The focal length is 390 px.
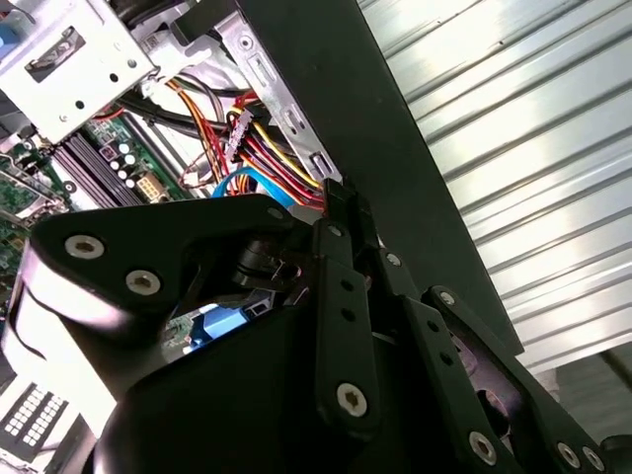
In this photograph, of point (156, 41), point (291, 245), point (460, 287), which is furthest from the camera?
point (156, 41)

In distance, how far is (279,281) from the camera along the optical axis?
11.4 centimetres

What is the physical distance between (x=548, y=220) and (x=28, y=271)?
0.411 metres

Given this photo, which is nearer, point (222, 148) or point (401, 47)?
point (222, 148)

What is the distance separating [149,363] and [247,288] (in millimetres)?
42

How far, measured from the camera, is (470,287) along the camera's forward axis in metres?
0.194

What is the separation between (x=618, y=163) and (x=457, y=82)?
0.555 ft

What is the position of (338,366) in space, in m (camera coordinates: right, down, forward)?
(0.004, 0.024, 0.070)

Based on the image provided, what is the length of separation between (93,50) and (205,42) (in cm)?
10.7

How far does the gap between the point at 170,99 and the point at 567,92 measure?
32.1 centimetres

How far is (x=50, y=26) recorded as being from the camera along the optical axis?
14.8 cm

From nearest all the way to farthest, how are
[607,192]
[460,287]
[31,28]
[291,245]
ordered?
1. [291,245]
2. [31,28]
3. [460,287]
4. [607,192]

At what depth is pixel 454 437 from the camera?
0.065 meters

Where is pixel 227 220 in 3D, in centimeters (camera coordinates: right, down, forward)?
(-2.2, -0.4, 10.1)

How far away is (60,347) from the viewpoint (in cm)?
7.2

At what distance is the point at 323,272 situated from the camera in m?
0.094

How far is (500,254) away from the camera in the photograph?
392 millimetres

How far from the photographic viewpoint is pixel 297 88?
5.81 inches

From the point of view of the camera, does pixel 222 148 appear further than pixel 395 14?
No

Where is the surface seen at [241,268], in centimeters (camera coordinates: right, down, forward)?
(-2.1, 0.9, 11.0)

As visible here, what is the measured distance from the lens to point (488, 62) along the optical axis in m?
0.303

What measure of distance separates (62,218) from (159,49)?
8.27 inches

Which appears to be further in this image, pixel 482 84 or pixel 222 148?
pixel 482 84
